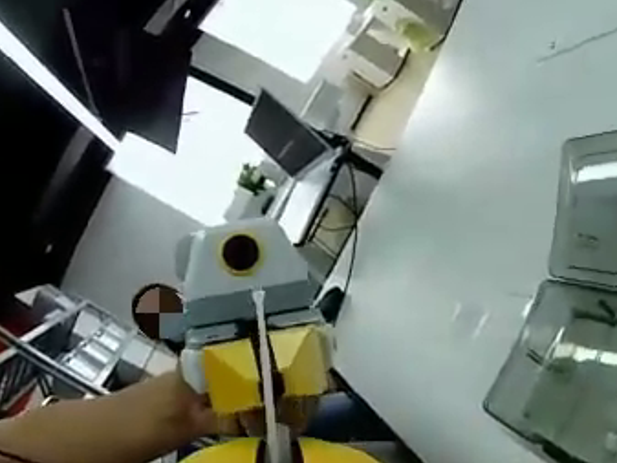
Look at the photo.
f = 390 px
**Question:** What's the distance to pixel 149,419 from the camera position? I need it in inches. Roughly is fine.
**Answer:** 11 inches

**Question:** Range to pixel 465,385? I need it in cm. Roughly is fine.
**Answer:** 35 centimetres

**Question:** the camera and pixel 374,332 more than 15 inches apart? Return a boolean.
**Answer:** true

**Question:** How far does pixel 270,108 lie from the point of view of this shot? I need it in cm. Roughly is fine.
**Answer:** 96 centimetres

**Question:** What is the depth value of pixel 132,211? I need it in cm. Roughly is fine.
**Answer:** 384 centimetres

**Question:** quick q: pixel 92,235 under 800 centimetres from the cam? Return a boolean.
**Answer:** true

